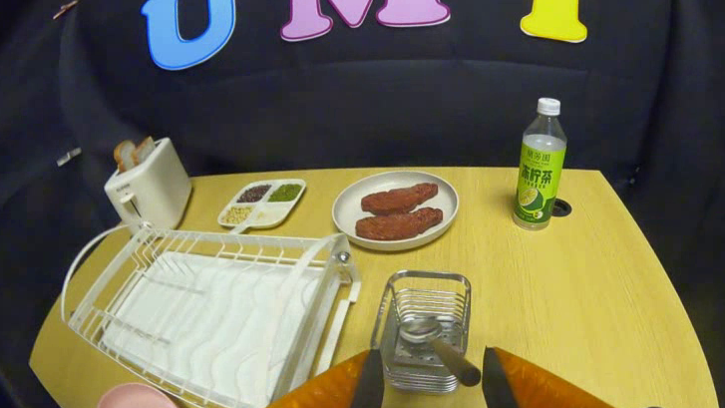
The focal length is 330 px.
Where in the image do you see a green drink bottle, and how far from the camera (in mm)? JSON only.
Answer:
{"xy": [540, 170], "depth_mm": 368}

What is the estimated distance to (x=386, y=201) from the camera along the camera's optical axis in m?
0.522

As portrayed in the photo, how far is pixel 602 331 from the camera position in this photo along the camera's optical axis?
0.251 metres

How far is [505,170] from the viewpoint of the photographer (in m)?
0.586

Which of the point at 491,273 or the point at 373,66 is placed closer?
the point at 491,273

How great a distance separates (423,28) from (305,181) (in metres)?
0.424

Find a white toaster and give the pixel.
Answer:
(149, 184)

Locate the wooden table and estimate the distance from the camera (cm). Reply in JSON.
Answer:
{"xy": [585, 321], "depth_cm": 26.9}

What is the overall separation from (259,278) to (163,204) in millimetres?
319

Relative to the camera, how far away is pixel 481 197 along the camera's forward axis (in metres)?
0.519

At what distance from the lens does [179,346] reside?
12.74 inches

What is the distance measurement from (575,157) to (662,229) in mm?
330

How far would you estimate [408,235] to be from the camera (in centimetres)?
44.4

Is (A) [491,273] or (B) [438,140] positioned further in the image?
(B) [438,140]

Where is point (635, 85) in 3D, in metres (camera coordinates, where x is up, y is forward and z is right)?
(0.334, 0.501, 0.590)

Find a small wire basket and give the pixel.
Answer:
(424, 381)

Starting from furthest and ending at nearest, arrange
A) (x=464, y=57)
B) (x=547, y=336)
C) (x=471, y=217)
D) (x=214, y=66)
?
1. (x=214, y=66)
2. (x=464, y=57)
3. (x=471, y=217)
4. (x=547, y=336)

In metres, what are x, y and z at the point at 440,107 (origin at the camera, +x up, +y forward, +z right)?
(0.232, 0.637, 0.152)

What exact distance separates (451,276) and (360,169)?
46.2cm

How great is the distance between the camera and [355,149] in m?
0.728

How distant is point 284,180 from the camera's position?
668 mm

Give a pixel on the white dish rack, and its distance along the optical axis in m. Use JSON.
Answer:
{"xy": [216, 321], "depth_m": 0.353}
